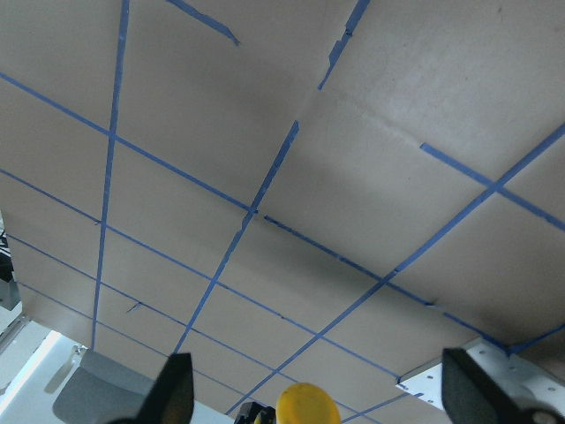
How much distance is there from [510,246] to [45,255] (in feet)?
3.147

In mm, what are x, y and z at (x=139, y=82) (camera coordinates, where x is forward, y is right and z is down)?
(535, -195, -166)

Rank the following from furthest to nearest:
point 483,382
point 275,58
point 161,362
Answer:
point 161,362 > point 275,58 > point 483,382

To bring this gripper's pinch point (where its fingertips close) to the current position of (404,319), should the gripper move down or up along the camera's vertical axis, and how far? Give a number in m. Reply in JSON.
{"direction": "down", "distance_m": 0.130}

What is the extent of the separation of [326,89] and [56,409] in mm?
1927

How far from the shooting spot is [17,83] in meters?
0.602

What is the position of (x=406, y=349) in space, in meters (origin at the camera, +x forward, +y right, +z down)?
(0.765, 0.222, 0.263)

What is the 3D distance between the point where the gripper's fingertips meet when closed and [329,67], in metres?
0.358

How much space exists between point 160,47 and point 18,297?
3.583 ft

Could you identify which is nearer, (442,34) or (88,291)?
(442,34)

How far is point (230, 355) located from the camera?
1.015 meters

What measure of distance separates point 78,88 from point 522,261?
25.77 inches

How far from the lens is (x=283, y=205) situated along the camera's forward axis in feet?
1.991

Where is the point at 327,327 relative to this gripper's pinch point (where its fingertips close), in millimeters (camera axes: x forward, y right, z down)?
(637, 66, 171)

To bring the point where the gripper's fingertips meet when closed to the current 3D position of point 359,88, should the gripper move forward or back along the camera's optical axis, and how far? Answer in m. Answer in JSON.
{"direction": "forward", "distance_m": 0.291}

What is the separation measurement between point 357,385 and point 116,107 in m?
0.759

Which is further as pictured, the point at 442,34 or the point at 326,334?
the point at 326,334

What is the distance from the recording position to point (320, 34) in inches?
16.68

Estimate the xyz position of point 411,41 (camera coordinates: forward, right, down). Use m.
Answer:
(0.402, 0.122, -0.165)

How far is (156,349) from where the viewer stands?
44.61 inches

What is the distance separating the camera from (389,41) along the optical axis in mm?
408

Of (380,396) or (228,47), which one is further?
(380,396)

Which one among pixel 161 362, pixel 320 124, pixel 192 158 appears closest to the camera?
pixel 320 124

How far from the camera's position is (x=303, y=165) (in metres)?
0.546

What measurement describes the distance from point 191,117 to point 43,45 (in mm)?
217

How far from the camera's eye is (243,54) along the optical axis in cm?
46.5

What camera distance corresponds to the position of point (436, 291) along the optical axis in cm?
63.4
